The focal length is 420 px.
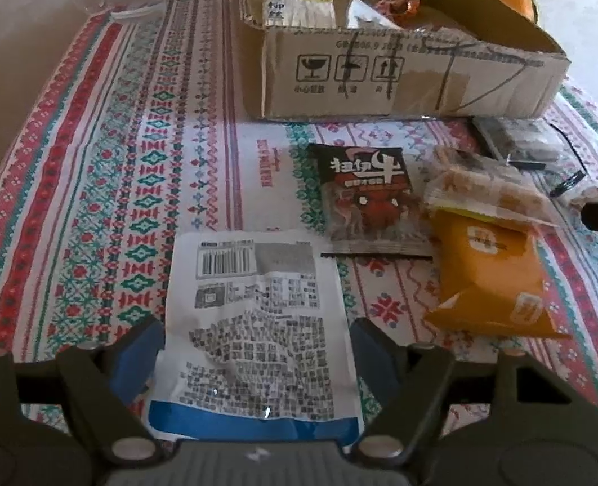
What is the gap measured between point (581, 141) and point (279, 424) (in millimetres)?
349

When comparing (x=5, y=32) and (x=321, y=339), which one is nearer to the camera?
(x=321, y=339)

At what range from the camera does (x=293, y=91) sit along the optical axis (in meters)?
0.249

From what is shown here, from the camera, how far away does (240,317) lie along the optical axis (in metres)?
0.184

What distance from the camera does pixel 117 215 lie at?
0.702 feet

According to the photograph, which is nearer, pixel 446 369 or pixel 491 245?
pixel 446 369

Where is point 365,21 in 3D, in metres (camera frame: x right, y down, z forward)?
(0.058, -0.180, 0.307)

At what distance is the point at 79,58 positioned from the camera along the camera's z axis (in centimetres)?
31.9

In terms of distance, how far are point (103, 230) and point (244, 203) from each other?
0.257ft

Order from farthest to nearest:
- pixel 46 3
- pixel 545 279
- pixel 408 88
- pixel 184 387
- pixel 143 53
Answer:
pixel 46 3, pixel 143 53, pixel 408 88, pixel 545 279, pixel 184 387

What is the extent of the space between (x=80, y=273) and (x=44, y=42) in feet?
1.367

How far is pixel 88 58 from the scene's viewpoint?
317 millimetres

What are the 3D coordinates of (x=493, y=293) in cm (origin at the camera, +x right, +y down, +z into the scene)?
(8.5, 2.2, 16.8)

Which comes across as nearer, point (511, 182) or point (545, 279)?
point (511, 182)

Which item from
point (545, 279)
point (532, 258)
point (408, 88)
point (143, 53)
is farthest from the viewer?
point (143, 53)

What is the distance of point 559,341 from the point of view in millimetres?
188

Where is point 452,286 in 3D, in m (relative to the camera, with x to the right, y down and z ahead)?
(0.071, 0.021, 0.185)

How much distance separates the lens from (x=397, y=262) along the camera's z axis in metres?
0.211

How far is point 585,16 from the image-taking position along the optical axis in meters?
0.488

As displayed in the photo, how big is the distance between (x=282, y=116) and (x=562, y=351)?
0.719ft

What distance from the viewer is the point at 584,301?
0.205 m

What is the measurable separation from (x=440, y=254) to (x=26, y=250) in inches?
8.62

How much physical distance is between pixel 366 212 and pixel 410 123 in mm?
120
